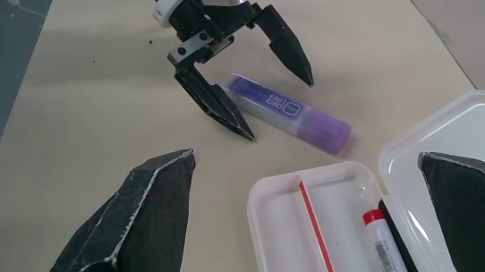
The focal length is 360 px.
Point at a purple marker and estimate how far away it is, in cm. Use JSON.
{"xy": [291, 116], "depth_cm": 28.4}
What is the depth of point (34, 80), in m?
0.305
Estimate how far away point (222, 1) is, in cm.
22.5
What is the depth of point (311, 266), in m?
0.217
